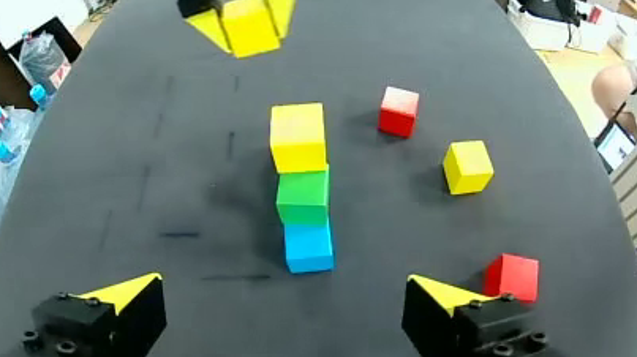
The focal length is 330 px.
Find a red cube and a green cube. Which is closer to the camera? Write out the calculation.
Red cube: at (399, 111), depth ≈ 26.0 cm
Green cube: at (304, 191), depth ≈ 19.5 cm
Depths: 19.5 < 26.0
Closer to the camera: green cube
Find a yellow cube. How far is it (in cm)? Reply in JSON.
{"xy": [468, 171], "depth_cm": 21.8}
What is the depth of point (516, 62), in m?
0.32
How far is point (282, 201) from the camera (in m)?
0.19
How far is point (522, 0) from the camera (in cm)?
127.0
